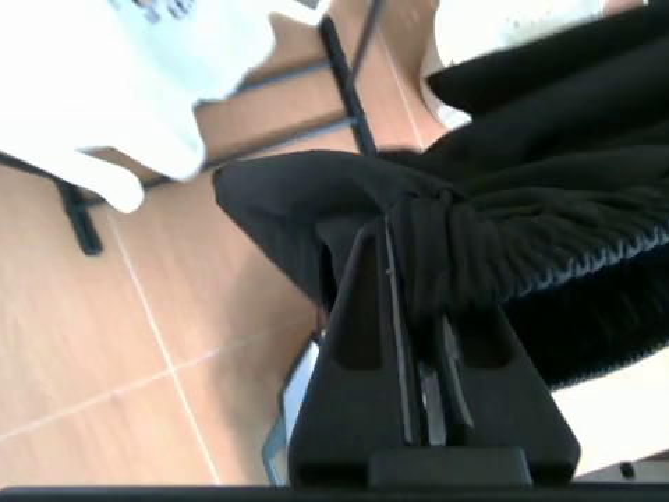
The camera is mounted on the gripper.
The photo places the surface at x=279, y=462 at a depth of 100 centimetres.
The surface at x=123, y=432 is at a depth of 120 centimetres.
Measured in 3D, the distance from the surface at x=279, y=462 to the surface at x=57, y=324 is 67 centimetres.
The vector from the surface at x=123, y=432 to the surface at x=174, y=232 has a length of 53 centimetres.
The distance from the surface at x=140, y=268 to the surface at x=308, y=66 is 69 centimetres.
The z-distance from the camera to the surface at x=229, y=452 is 123 centimetres.
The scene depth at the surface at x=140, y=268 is 121 centimetres.
